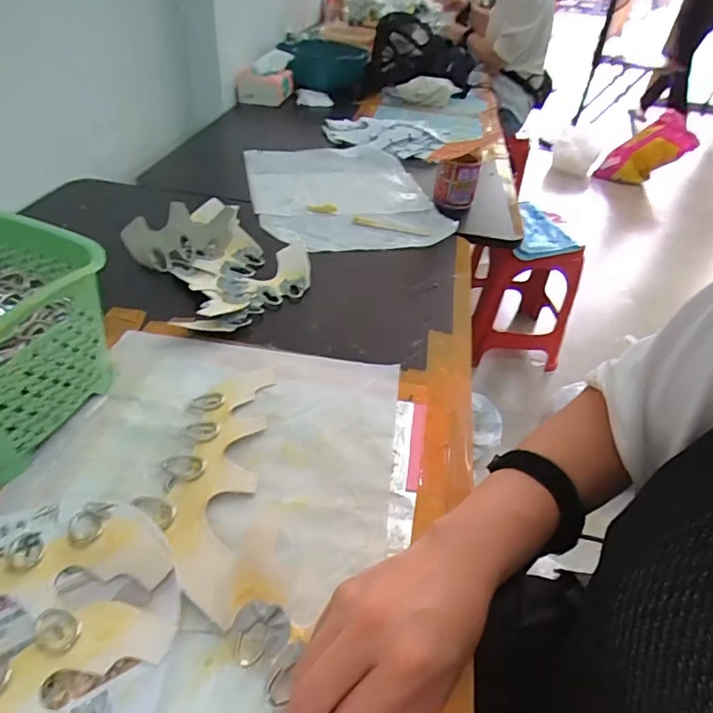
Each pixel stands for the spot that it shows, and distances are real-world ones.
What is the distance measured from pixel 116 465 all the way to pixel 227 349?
15.3cm

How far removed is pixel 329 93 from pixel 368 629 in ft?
4.42

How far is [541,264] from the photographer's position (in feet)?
4.79

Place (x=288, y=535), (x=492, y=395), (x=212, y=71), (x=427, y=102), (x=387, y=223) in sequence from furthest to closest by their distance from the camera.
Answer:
(x=492, y=395) > (x=427, y=102) > (x=212, y=71) > (x=387, y=223) > (x=288, y=535)

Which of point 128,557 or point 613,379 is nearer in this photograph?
point 128,557

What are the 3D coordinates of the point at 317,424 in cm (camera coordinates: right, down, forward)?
(-3.2, 5.7, 41.4)

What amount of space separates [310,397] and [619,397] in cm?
24.2

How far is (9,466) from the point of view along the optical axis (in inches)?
13.87

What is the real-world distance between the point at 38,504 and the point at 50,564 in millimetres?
53

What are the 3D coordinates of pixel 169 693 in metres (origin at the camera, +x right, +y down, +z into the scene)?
(-0.099, 0.177, 0.260)

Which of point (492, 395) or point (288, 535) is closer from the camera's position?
point (288, 535)

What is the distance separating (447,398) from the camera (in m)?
0.45

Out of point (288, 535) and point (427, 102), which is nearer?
point (288, 535)

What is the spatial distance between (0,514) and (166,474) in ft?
0.35

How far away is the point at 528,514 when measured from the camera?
30.9 centimetres

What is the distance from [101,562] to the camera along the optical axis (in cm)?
30.5

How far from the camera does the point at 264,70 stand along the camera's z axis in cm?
125.7

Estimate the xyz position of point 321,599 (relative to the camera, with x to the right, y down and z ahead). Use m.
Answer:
(-0.021, 0.150, 0.304)

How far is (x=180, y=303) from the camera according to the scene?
543 mm

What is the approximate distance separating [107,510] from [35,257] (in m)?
0.23

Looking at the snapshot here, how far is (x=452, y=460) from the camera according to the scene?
40.1 centimetres

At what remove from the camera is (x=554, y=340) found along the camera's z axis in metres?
1.64

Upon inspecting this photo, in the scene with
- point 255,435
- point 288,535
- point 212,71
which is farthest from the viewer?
point 212,71
